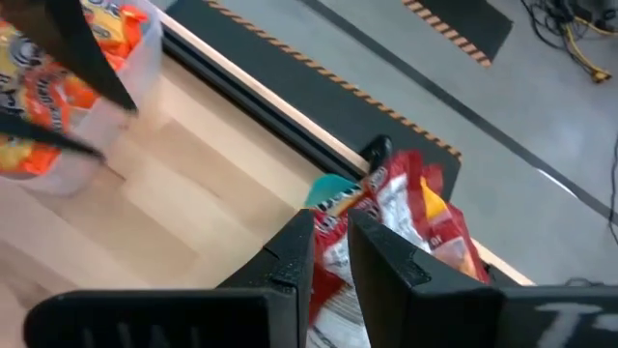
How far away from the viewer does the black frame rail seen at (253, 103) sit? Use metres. 0.329
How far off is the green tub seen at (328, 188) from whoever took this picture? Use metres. 0.268
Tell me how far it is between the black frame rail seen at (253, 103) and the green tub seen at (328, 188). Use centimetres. 12.8
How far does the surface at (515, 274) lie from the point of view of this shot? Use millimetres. 332
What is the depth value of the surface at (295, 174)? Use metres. 0.329
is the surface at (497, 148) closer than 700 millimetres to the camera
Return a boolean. False
